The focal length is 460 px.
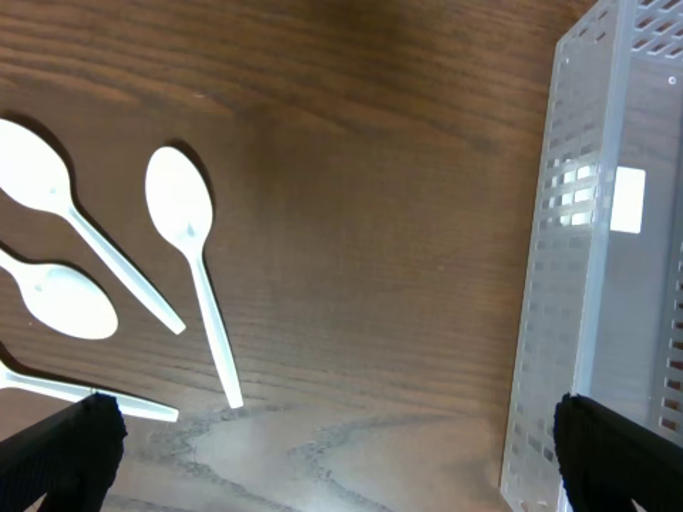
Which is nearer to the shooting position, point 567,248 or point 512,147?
point 567,248

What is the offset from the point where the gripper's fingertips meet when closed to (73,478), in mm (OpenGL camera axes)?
(-45, -6, 14)

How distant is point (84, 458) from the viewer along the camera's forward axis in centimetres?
8.2

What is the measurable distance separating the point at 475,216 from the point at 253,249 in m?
0.151

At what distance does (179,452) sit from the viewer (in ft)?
0.956

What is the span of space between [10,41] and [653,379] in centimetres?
48.4

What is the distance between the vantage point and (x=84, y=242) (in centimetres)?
28.5

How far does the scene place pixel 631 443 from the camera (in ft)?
0.234

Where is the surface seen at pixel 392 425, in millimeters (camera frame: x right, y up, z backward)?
(34, -114, -308)

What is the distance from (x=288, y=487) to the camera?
300 millimetres

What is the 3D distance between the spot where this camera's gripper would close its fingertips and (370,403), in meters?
0.222

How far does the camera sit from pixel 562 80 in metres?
0.308

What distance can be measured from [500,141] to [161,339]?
0.855 ft

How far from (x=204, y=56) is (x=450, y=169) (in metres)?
0.178

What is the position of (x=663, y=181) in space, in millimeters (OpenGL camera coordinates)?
(230, 53, -331)

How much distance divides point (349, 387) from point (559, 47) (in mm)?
273

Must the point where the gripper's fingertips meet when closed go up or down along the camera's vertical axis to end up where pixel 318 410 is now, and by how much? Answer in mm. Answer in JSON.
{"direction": "down", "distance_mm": 67}

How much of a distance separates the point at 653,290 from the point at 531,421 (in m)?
0.136

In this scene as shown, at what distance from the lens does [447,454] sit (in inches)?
12.32

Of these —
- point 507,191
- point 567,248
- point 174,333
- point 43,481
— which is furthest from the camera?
point 507,191

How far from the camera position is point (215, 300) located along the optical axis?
295 millimetres

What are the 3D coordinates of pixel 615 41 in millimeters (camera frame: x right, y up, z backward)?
(144, 112, -243)

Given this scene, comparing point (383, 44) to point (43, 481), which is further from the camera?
point (383, 44)

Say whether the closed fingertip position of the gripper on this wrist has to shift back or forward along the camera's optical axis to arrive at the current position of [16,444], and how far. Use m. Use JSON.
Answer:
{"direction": "back", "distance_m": 0.026}

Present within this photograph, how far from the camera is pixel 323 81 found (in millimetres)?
304

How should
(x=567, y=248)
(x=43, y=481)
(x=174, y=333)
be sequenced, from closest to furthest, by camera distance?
(x=43, y=481)
(x=567, y=248)
(x=174, y=333)

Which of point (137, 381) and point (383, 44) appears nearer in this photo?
point (137, 381)
